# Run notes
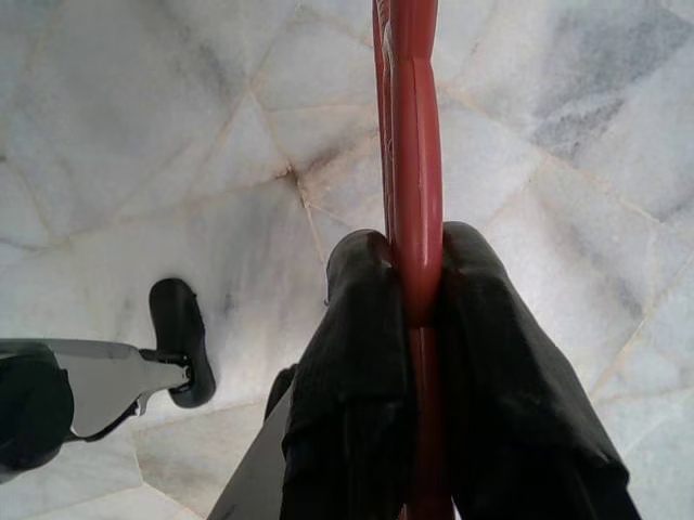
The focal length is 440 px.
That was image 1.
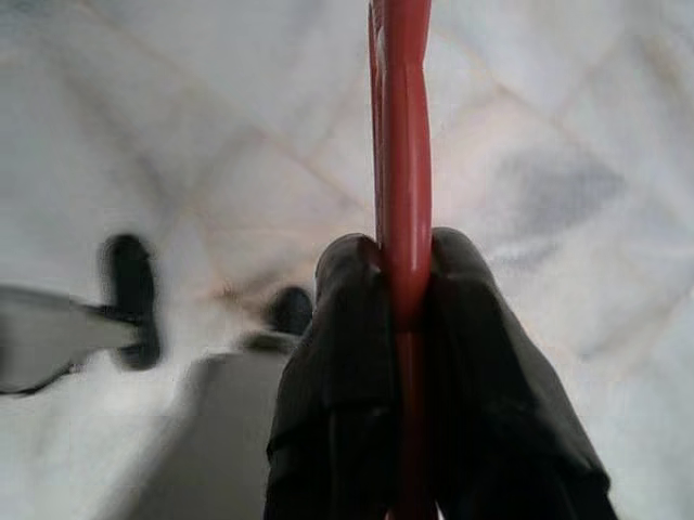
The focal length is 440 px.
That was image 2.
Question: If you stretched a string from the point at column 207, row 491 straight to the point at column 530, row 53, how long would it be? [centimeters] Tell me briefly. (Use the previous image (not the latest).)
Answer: ~80.9 cm

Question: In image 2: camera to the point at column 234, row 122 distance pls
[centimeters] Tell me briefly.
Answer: Depth: 60.8 cm.

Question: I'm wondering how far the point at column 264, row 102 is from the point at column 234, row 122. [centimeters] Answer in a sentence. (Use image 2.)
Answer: I get 5.0 cm.

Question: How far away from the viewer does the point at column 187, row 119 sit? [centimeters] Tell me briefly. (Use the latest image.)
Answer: Around 60.7 cm.

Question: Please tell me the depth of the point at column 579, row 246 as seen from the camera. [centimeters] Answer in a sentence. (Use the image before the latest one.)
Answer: It's about 64.1 cm away.

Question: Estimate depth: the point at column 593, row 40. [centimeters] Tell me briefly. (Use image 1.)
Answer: Roughly 62.1 cm.

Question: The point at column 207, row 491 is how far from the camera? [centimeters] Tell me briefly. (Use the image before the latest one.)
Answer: 67.6 cm, roughly.

